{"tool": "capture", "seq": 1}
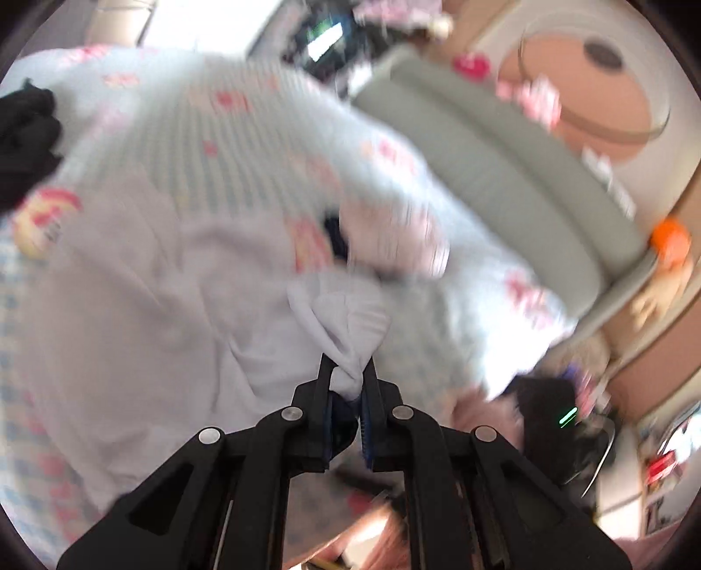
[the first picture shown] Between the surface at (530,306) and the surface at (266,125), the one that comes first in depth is the surface at (530,306).
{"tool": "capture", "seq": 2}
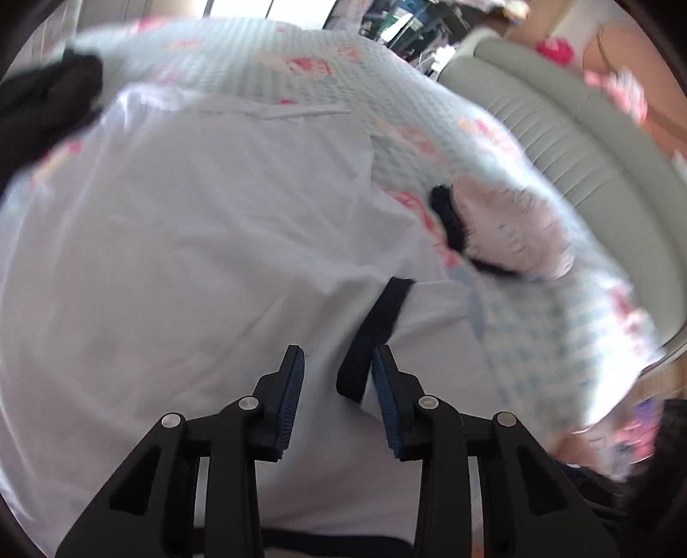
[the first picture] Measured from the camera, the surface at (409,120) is 94.2 cm away.
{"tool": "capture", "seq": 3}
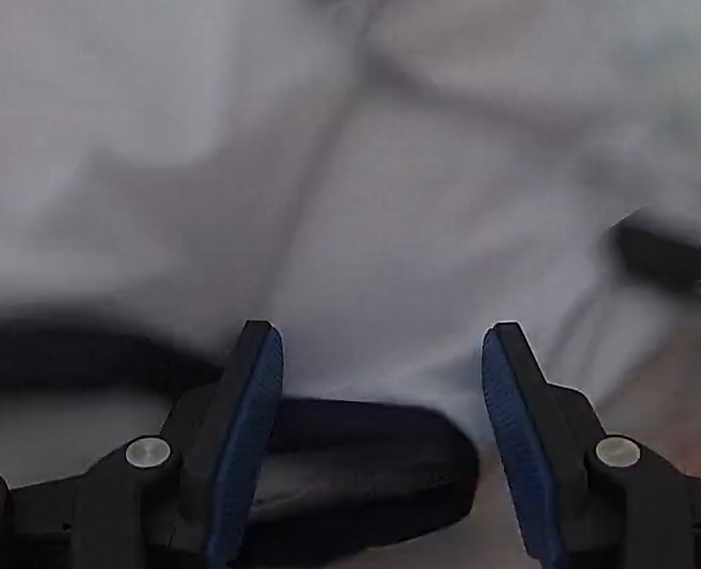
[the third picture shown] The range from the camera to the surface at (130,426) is 11.3 cm.
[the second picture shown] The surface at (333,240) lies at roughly 21.0 cm from the camera.
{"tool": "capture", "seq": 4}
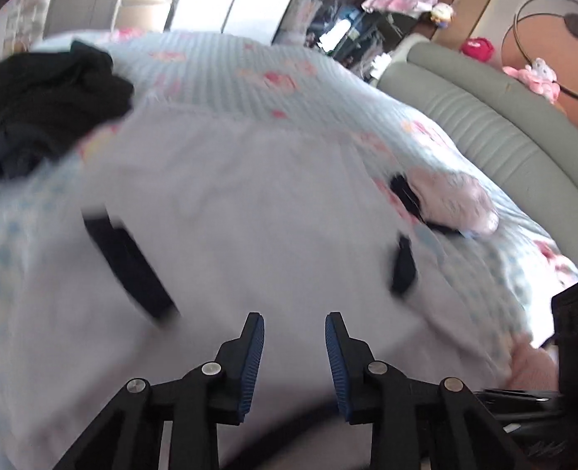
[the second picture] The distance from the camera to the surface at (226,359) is 13.5 cm.
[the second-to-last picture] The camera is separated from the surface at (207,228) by 12.7 cm.
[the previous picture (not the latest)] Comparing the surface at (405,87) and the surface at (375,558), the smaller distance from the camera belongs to the surface at (375,558).
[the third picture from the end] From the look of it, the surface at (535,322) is 24.8 cm from the camera.
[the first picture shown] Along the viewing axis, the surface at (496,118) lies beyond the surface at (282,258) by 41.8 cm.
